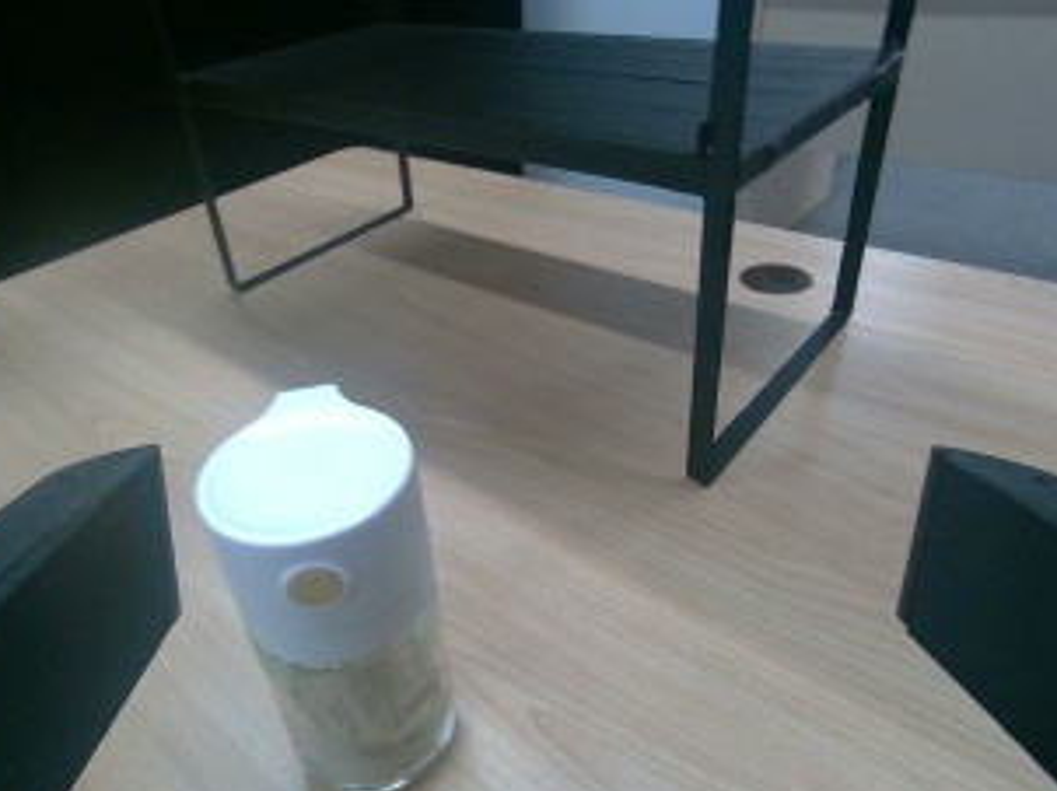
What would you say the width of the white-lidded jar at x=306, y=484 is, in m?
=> 0.060 m.
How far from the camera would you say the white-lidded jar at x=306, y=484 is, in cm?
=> 23.1 cm.
